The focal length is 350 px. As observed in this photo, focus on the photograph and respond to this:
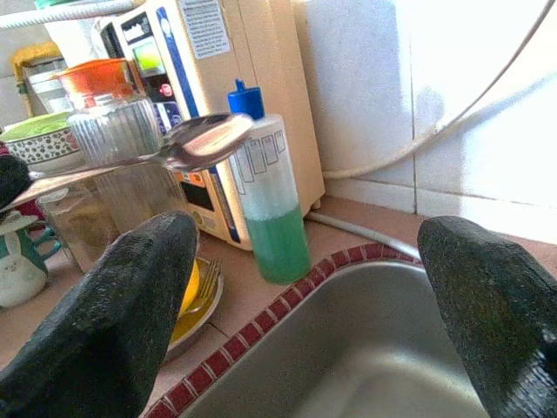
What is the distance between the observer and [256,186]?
324mm

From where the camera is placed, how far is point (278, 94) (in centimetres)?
39.0

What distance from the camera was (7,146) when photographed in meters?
0.410

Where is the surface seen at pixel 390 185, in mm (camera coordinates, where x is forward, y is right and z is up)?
(450, 144, 22)

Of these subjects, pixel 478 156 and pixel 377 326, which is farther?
pixel 377 326

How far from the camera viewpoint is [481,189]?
371mm

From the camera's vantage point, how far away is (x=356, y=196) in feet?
1.635

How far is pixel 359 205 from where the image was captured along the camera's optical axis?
1.606 ft

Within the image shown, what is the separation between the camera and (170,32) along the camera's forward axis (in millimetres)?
315

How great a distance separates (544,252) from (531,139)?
112mm

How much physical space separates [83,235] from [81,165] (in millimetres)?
89

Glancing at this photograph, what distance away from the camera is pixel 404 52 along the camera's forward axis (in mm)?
366

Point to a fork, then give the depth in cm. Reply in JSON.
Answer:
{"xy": [204, 292], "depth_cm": 34.9}

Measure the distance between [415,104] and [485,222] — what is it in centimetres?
15.2

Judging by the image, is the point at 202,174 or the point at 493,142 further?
the point at 202,174

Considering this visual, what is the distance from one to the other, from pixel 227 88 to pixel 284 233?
0.506 feet

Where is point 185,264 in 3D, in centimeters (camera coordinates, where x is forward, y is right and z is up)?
(9.0, -2.4, -1.6)

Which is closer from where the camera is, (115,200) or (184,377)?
(184,377)
